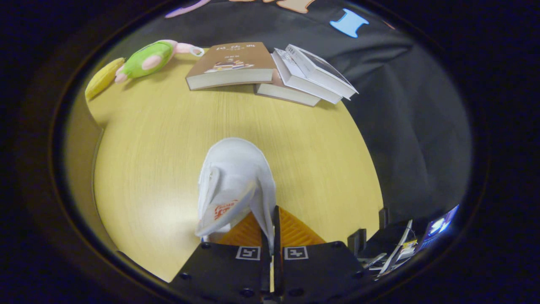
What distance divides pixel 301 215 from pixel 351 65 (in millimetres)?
908

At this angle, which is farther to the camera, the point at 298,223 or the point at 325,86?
the point at 325,86

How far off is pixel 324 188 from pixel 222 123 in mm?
225

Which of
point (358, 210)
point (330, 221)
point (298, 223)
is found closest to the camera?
point (298, 223)

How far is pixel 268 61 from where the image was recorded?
8.58 inches

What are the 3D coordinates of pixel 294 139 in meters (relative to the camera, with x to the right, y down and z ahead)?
(0.040, -0.040, 0.263)

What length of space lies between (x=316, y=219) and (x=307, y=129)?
211 millimetres

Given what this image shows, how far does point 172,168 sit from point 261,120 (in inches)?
7.05

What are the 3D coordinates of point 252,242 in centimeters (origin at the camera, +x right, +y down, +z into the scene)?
(-1.5, 7.1, 8.1)

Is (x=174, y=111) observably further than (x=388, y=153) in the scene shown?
No

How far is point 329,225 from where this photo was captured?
0.209 metres

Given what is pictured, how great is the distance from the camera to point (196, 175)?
16.2 cm

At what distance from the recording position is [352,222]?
237 mm

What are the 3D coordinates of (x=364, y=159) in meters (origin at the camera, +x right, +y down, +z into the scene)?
(0.279, 0.008, 0.358)

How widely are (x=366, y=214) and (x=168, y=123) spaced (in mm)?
481

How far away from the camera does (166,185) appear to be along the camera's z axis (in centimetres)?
13.8

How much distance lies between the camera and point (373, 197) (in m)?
0.308

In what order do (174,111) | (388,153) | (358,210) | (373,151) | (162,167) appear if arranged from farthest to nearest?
(373,151) > (388,153) > (358,210) > (174,111) > (162,167)

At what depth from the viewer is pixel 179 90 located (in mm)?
198

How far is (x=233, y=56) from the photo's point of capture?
220 millimetres

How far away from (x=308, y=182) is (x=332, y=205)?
0.075 meters

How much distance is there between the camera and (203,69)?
186mm

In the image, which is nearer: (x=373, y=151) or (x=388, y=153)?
(x=388, y=153)
